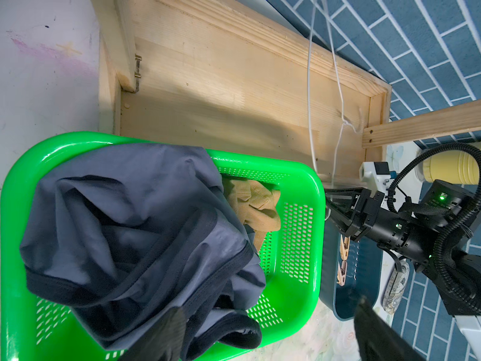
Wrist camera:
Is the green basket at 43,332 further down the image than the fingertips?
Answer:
yes
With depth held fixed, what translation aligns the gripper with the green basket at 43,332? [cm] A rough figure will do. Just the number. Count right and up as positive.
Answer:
-23, -12
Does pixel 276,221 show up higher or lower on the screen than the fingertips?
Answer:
higher
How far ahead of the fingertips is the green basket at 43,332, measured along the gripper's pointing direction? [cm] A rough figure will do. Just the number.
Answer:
6
